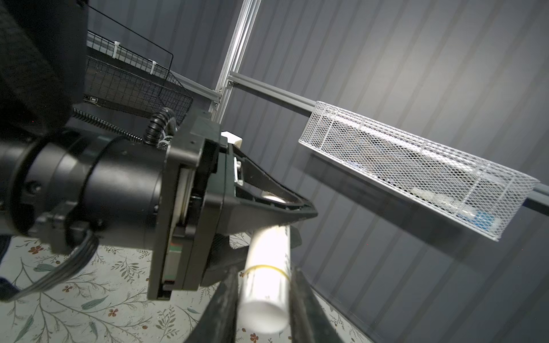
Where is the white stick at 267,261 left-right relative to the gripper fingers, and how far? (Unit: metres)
0.003 m right
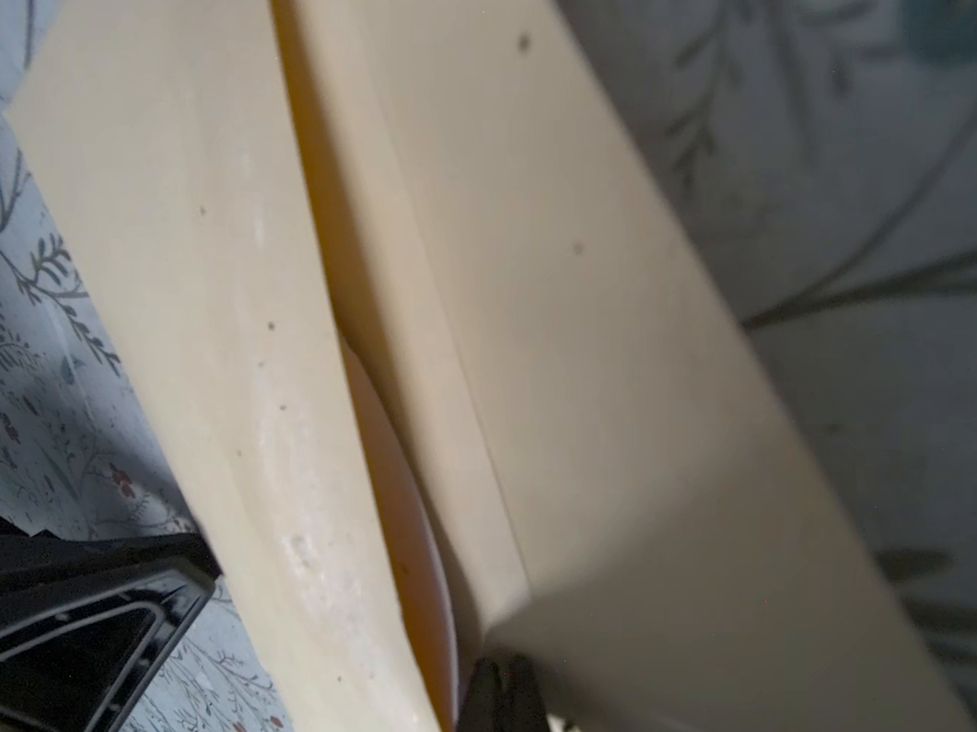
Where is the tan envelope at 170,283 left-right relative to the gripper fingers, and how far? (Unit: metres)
0.067 m left
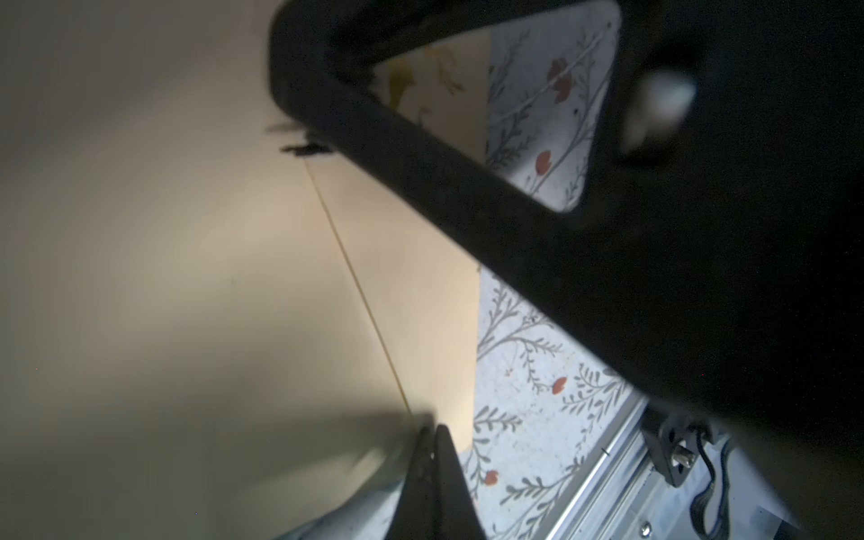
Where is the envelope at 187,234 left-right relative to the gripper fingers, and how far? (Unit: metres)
0.045 m left
